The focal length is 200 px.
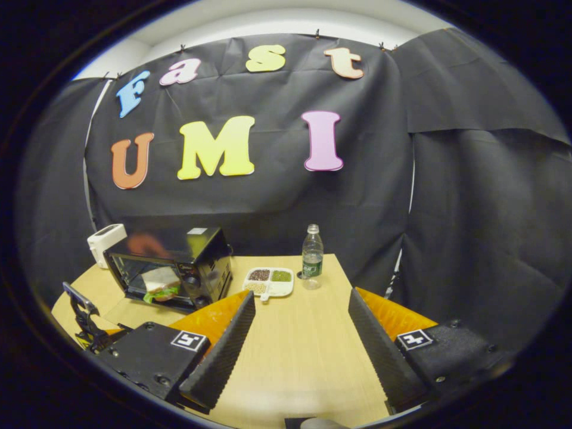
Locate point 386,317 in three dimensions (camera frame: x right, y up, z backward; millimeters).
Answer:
(60, -71, -89)

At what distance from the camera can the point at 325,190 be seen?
2.465 ft

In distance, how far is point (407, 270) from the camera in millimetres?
759

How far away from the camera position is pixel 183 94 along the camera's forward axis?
0.619 meters

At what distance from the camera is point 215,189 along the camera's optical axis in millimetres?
744

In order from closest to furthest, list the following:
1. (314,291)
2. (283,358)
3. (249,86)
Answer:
1. (283,358)
2. (314,291)
3. (249,86)

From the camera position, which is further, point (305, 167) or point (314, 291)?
point (305, 167)

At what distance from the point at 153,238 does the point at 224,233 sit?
339mm

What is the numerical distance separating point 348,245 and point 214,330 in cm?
79.0

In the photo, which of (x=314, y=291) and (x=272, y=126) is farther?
(x=272, y=126)

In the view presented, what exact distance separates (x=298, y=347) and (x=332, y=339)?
78 mm

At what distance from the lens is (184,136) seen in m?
0.684

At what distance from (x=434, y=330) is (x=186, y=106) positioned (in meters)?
1.007

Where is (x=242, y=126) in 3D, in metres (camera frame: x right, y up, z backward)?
(-0.185, 0.409, -0.693)

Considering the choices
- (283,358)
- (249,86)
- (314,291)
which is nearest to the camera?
(283,358)

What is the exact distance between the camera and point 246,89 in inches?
25.47

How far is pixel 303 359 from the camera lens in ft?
0.916

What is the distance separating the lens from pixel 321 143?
2.291 feet

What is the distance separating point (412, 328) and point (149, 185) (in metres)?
0.938

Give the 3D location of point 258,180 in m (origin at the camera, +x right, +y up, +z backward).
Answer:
(-0.108, 0.150, -0.742)

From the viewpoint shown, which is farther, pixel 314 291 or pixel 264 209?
pixel 264 209

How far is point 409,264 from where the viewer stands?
0.748 metres

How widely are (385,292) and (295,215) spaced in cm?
72.4
